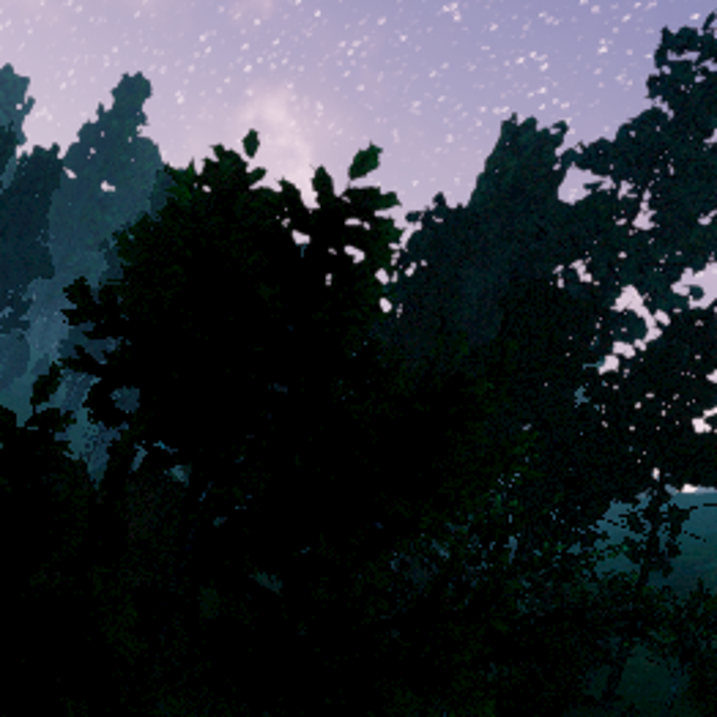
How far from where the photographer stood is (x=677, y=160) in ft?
285

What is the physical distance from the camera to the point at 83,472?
60.0m

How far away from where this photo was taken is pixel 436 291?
7919 centimetres

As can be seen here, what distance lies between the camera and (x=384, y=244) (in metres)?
3.37

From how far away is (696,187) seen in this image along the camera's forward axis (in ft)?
279

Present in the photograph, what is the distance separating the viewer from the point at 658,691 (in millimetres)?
72707
